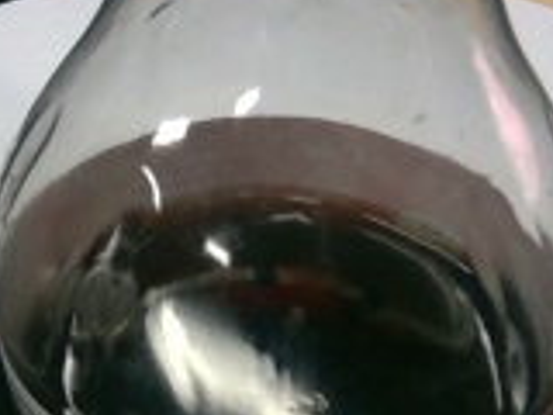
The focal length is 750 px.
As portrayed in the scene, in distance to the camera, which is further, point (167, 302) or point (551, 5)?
point (551, 5)

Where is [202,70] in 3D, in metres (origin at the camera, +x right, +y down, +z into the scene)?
(-0.006, -0.011, 0.064)

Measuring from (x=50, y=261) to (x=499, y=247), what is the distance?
0.04 metres

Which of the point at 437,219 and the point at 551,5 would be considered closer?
the point at 437,219

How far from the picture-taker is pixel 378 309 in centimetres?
6.2

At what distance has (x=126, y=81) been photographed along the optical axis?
0.216 feet

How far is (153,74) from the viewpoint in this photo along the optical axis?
2.56 inches

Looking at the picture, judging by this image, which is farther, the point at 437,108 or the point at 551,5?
the point at 551,5

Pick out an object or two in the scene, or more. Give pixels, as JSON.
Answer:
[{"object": "clear bottle", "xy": [295, 351]}]

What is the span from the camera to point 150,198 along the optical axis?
0.211 ft

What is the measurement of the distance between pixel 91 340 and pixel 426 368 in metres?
0.03

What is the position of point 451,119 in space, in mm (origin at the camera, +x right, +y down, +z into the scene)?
(14, -7, 65)

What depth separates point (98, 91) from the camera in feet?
0.22

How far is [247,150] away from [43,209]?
0.065 feet

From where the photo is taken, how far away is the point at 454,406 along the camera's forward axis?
0.06 metres

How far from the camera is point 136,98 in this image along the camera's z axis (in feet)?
0.21

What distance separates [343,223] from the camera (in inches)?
2.48

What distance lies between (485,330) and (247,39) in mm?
31
